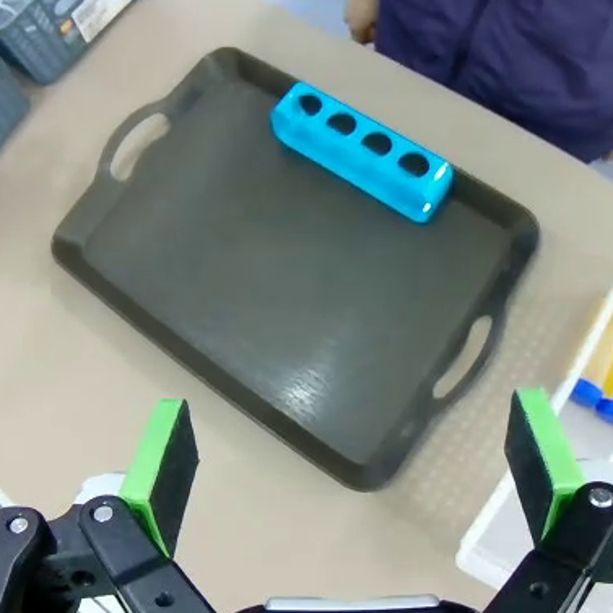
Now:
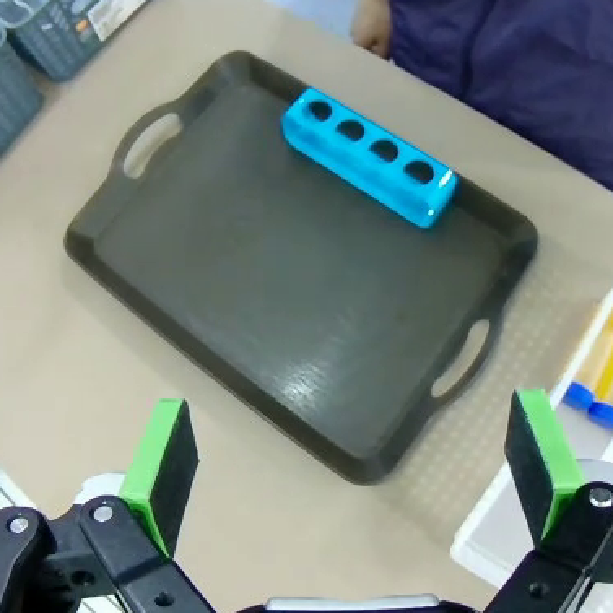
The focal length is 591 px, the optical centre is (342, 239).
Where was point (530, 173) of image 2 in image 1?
[530, 163]
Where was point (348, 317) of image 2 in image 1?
[345, 318]
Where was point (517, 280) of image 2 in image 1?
[519, 274]
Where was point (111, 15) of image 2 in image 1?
[96, 15]
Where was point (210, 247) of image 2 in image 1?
[200, 249]
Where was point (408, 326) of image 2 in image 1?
[407, 325]
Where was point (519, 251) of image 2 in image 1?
[520, 244]
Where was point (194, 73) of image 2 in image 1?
[181, 72]
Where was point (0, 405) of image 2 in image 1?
out of view
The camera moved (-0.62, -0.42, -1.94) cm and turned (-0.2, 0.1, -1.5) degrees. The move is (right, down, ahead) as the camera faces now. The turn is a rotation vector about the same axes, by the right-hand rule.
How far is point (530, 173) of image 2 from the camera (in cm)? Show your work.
Same point in image 1: (530, 163)
Lens distortion: too large to triangulate
Estimated depth ≈ 58.0 cm
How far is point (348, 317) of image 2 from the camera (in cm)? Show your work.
Same point in image 1: (345, 318)
Lens distortion: small
Without the rotation = (345, 318) rotated by (0.2, -0.1, 1.5) degrees = (342, 316)
Shift in x = 342 - 348 = -6 px, too small to triangulate
Estimated depth ≈ 53.4 cm
